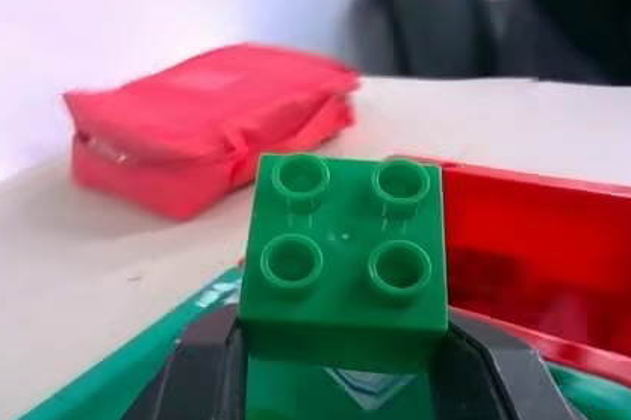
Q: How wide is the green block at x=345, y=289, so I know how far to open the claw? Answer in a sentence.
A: The real width of the green block at x=345, y=289 is roughly 3.0 centimeters.
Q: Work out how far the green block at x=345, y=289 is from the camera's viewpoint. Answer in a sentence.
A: From the viewpoint of this photo, the green block at x=345, y=289 is 8.7 centimeters away.
